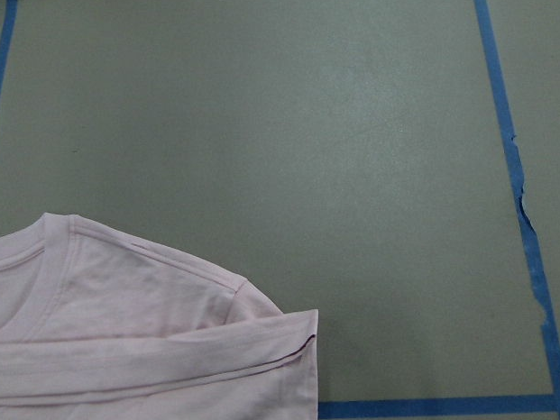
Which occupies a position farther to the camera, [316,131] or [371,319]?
[316,131]

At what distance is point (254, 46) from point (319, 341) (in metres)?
0.234

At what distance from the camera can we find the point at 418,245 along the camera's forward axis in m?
0.284

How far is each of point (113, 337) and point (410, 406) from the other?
0.641 ft

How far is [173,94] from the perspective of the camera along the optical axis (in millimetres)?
331

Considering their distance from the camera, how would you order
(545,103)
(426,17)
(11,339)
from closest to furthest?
1. (11,339)
2. (545,103)
3. (426,17)

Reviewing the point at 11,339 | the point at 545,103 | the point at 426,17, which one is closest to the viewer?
the point at 11,339

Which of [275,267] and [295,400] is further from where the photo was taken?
[275,267]

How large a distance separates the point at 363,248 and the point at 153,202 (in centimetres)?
15.4

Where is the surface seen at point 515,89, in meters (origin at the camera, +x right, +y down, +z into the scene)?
(0.178, -0.091, 0.315)

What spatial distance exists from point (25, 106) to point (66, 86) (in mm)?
36

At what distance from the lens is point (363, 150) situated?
1.008 ft

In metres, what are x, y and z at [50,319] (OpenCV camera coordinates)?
(-0.156, 0.075, 0.283)

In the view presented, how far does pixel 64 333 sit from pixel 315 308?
0.169 metres

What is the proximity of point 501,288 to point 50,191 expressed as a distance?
326 mm

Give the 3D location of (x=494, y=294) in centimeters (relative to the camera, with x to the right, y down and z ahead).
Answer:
(14.0, 5.5, 27.2)

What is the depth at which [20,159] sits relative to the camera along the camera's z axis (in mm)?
321

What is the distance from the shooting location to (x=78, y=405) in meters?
0.265

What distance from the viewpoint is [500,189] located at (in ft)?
0.960

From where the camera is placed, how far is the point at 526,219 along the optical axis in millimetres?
285

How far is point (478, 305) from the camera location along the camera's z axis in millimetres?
270

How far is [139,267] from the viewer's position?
0.952ft
